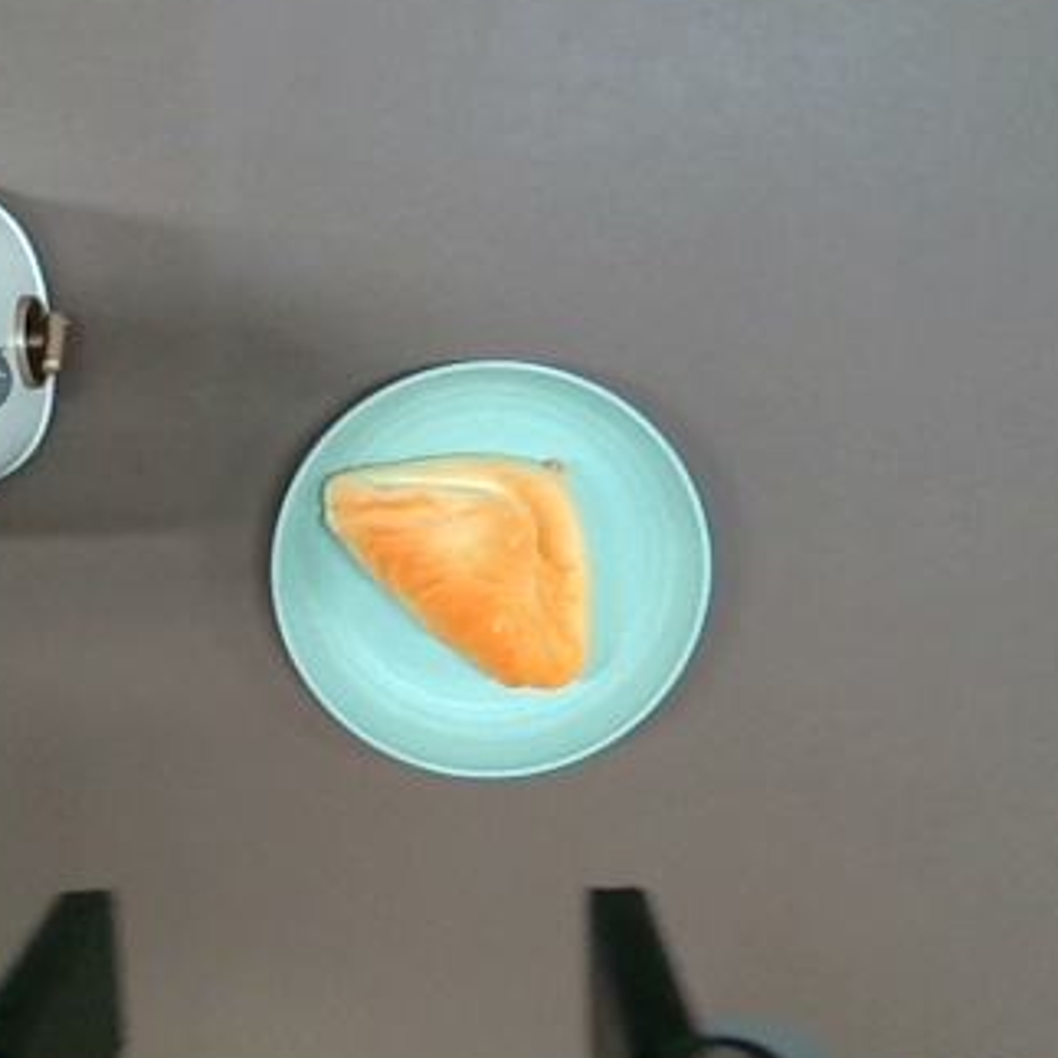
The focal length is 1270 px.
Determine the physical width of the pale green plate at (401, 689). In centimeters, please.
20.2 cm
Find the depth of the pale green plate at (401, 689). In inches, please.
23.9 in
